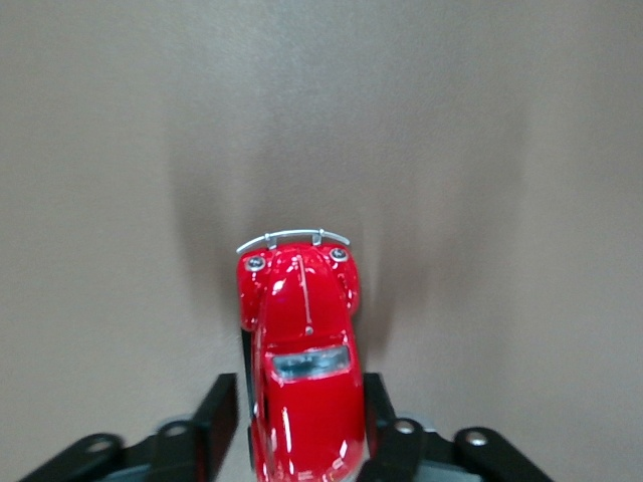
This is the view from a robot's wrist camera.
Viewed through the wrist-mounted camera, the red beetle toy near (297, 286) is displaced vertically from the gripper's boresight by 0.050 meters up.
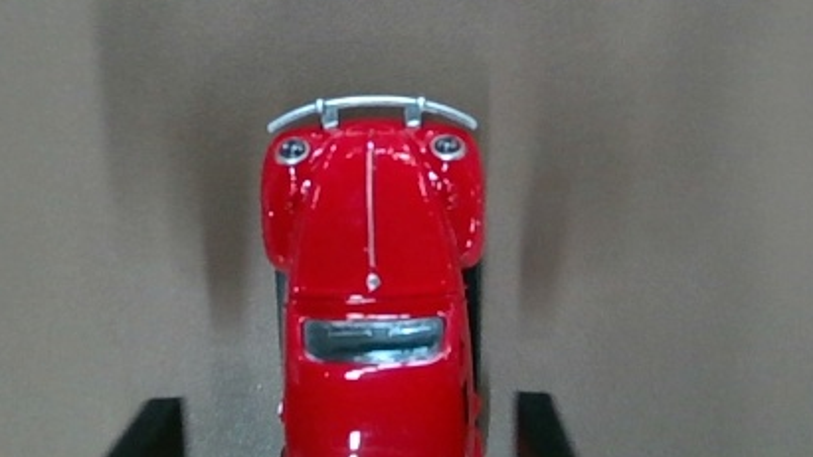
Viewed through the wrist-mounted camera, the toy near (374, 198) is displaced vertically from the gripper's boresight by 0.053 meters up.
